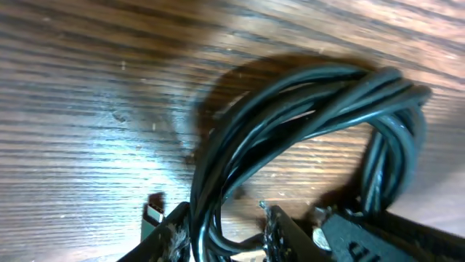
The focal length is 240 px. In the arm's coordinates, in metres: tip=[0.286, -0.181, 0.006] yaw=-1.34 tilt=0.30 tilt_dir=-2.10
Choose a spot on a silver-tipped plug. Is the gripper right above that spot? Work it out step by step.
Silver-tipped plug: pixel (155, 211)
Where the gripper would land: (230, 211)
Error right in the picture ≈ -0.033 m
Error up in the picture ≈ -0.013 m
Picture right, in the arm's axes = (cos(yaw), sin(yaw)) = (cos(-1.34), sin(-1.34)) = (0.229, -0.973)
Picture up, in the arm's axes = (-sin(yaw), cos(yaw)) = (0.973, 0.229)
Move = error right × picture right + error up × picture up = -0.033 × (0.229, -0.973) + (-0.013) × (0.973, 0.229) = (-0.020, 0.029) m
Target = tip + move = (0.286, -0.181) + (-0.020, 0.029) = (0.266, -0.152) m
Distance to move = √((-0.020)² + 0.029²) = 0.035 m
Lined up (within 0.02 m)? 0.035 ≥ 0.02, so no
